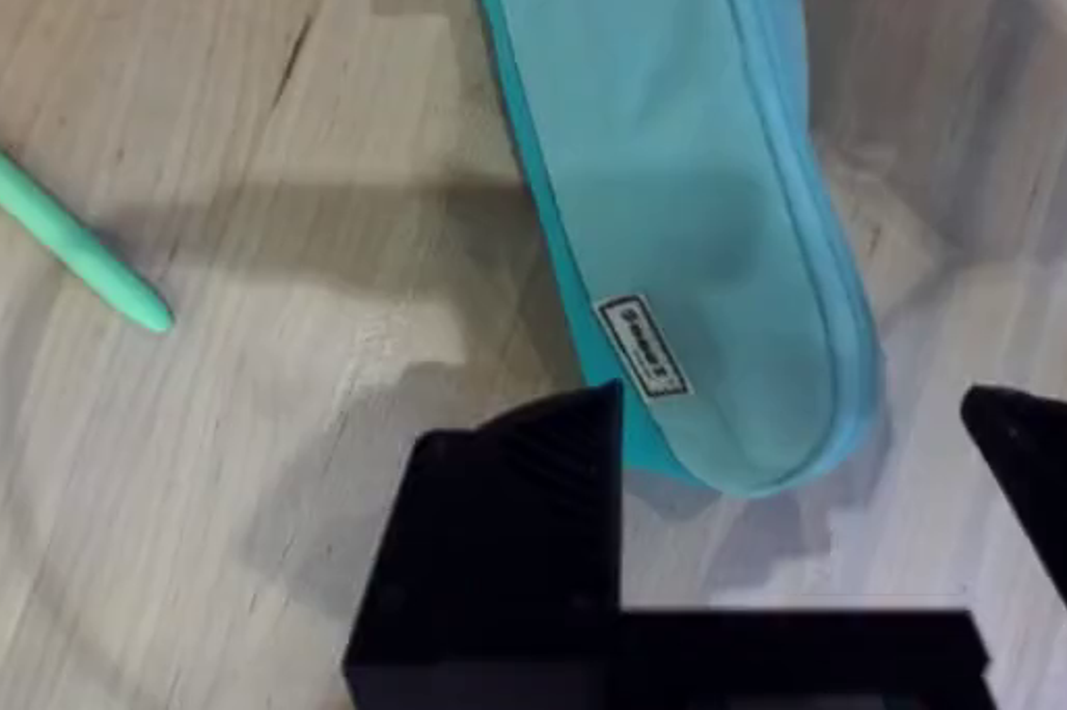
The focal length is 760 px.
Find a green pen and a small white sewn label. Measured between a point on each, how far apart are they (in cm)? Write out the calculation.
Green pen: at (23, 200), depth ≈ 21.1 cm
Small white sewn label: at (623, 312), depth ≈ 21.7 cm
Offset in the image plane ≈ 17.0 cm
Depth offset = 21.7 − 21.1 = 0.6 cm
Distance = √(offset in the image plane² + depth offset²) = √(17.0² + 0.6²) = 17.0 cm
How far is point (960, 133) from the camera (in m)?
0.299
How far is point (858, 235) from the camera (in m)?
0.288
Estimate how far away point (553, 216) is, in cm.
23.4
